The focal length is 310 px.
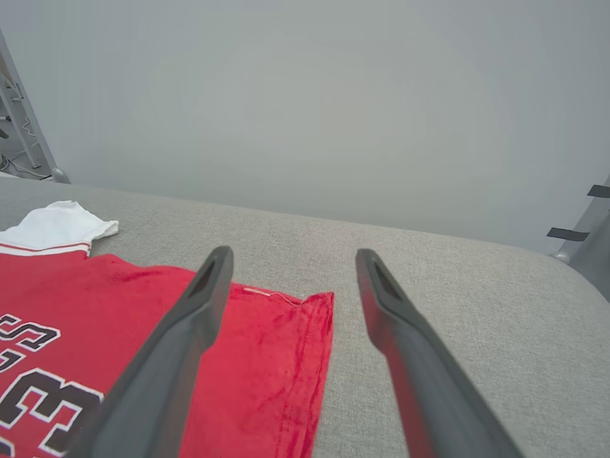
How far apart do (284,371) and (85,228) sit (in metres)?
0.310

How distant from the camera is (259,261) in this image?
13.88 inches

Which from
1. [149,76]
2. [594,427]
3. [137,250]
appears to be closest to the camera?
[594,427]

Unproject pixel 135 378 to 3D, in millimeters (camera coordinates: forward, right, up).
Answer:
(59, -34, -30)

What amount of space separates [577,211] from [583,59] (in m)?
0.259

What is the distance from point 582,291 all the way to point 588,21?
36.1 cm

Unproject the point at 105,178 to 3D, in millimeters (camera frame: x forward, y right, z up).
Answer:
(759, -514, 130)

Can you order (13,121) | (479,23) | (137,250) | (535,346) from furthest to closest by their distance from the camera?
(13,121) > (479,23) > (137,250) > (535,346)

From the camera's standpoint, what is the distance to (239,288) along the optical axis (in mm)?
305

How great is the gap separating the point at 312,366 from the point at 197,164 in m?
0.547

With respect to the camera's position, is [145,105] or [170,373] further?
[145,105]

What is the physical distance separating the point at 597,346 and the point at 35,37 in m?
1.009

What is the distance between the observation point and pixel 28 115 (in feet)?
2.281

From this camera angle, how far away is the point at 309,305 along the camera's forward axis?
0.296 metres

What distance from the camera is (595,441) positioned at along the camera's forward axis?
229 mm

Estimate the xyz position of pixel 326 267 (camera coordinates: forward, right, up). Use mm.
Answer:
(356, 24, -44)

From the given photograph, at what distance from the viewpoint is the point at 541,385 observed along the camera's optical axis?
26.4 cm

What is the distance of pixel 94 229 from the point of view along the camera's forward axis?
0.364m

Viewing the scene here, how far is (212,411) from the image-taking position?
21.6cm

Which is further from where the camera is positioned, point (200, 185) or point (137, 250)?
point (200, 185)

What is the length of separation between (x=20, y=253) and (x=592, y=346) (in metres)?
0.604

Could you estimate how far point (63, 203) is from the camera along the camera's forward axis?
404 millimetres
